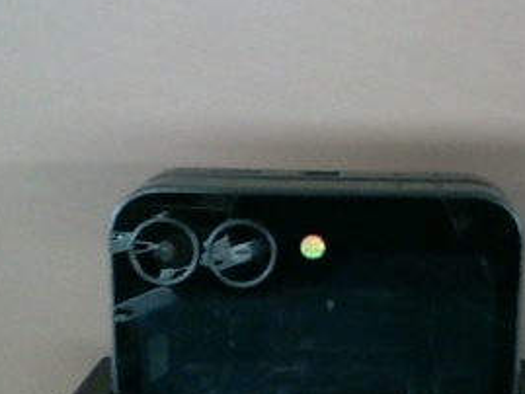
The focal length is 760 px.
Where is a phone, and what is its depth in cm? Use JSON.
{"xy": [317, 322], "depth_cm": 13.3}
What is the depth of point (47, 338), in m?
0.201
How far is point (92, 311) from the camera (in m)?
0.201
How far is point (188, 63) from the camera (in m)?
0.197
